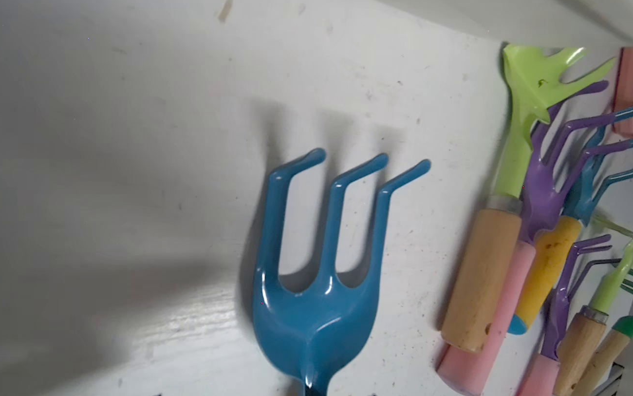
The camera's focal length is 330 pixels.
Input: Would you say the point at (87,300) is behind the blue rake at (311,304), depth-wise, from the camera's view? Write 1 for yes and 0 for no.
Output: 0
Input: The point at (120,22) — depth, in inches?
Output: The depth is 3.3 in.
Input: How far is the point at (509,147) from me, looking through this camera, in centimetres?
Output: I'd estimate 21.9 cm.
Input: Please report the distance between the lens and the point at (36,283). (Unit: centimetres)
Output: Its depth is about 7.8 cm.
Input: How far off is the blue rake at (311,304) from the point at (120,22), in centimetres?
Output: The distance is about 11.4 cm.
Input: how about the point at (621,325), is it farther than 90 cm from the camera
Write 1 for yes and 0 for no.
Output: 0
